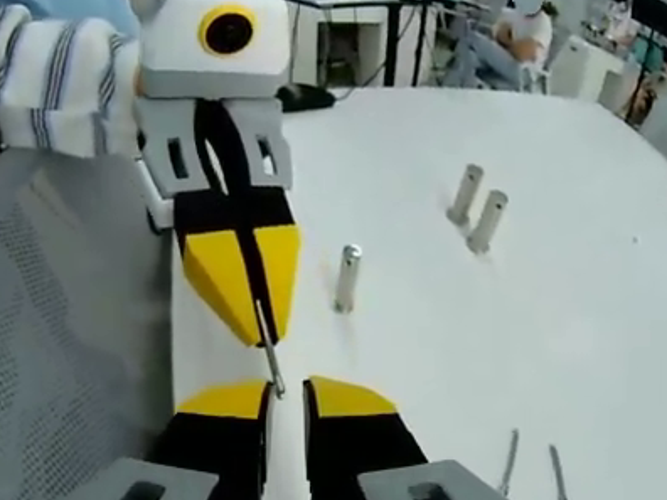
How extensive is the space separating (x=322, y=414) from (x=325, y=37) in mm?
2322

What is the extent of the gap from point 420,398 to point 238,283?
16.9 cm

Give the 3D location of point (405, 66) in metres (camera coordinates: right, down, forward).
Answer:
(0.473, -1.097, 1.925)

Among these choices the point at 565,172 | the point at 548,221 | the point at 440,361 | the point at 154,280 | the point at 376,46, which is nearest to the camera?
the point at 440,361

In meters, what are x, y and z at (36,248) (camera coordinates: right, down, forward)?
(-0.203, 0.003, 0.181)

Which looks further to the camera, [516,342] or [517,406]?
[516,342]

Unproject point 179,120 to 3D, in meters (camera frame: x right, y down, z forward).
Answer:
(-0.071, -0.061, 0.147)

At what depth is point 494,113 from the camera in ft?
1.97

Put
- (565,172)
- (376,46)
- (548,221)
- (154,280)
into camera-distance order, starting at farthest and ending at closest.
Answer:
(376,46), (565,172), (548,221), (154,280)

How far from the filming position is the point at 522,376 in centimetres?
24.7

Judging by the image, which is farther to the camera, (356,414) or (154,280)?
(154,280)

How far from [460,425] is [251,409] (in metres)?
0.20

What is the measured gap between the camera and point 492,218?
0.31 meters

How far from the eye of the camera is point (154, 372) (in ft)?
0.79

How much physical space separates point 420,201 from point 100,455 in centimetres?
38.5

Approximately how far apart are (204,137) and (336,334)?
0.566ft

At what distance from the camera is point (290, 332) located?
265 millimetres

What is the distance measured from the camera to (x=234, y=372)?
236 mm

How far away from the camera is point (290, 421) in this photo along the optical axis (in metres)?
0.22

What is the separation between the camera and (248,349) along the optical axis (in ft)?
0.82

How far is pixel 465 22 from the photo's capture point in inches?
83.09

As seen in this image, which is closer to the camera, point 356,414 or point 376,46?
point 356,414

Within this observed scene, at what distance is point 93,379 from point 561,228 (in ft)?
1.66
